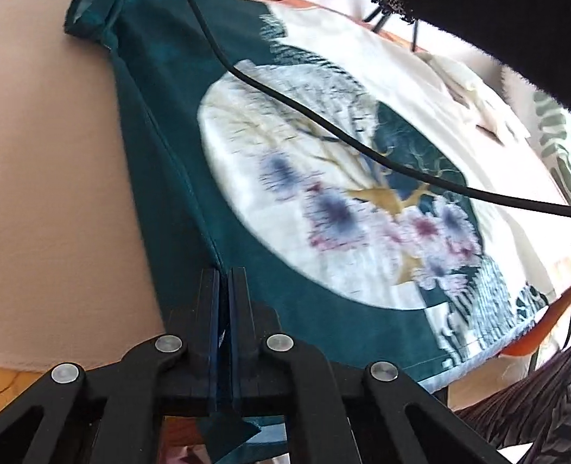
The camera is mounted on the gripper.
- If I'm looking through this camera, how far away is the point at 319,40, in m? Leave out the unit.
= 0.402
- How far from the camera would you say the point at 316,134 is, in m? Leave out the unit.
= 0.268
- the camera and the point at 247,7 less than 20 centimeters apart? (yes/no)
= no
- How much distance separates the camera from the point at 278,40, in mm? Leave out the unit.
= 351
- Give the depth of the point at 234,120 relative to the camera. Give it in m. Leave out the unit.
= 0.238
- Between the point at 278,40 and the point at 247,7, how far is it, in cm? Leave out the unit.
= 10.2
